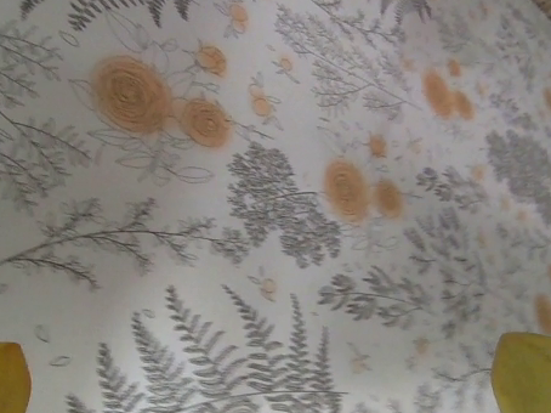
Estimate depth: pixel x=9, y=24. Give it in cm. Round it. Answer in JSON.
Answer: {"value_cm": 19}
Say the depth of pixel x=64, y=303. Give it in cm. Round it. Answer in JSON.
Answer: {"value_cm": 18}
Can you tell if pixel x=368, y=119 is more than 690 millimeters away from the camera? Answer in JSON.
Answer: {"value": false}
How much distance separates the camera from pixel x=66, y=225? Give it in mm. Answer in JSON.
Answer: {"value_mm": 186}
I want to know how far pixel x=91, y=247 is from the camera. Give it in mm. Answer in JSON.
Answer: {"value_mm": 191}
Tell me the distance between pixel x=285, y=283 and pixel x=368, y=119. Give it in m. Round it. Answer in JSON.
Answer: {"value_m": 0.15}
